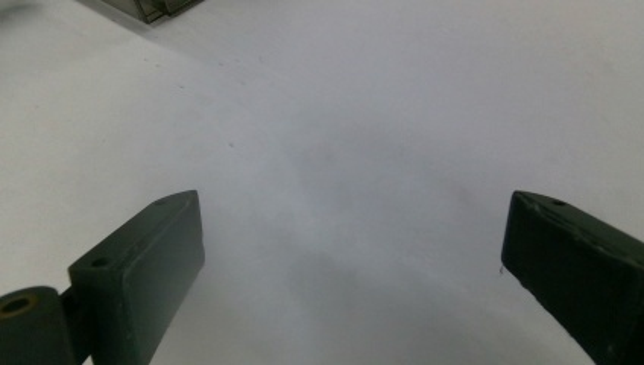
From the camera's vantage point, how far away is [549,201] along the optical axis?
8.3cm

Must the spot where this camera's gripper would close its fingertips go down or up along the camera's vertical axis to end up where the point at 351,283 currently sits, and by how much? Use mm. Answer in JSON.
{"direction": "down", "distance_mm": 33}

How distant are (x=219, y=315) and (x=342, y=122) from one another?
107 mm

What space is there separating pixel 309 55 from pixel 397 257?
13.3cm

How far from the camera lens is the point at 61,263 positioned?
0.431 ft

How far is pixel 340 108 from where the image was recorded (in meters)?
0.179

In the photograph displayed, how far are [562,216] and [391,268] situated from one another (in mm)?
69

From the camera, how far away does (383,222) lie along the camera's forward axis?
0.143m

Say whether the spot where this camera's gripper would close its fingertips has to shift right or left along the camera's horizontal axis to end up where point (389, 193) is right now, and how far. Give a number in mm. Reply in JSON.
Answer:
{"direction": "right", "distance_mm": 22}

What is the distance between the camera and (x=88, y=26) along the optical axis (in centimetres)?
21.4

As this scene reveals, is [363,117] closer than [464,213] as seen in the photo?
No

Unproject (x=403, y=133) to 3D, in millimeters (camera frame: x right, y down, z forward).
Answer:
(42, -25, 170)

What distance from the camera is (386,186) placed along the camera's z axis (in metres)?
0.153

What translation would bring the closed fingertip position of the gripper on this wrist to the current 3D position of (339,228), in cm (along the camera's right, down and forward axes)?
(-0.1, 1.3, 2.9)

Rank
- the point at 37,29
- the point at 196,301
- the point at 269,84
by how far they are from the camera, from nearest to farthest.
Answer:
1. the point at 196,301
2. the point at 269,84
3. the point at 37,29

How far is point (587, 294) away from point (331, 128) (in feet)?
0.410

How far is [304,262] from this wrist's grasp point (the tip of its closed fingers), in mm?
37

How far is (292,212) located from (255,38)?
127 mm

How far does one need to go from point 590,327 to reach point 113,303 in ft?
0.308

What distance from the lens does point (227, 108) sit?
177 mm

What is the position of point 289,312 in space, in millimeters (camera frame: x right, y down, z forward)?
(-12, 49, 123)

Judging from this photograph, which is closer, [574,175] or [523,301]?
[523,301]

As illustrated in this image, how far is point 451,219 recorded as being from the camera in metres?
0.144

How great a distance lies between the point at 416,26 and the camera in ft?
0.723

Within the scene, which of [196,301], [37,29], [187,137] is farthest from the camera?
[37,29]

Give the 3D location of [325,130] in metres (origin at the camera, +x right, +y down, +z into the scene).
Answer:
(0.002, -0.027, 0.170)

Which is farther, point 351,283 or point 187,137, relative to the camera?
point 187,137
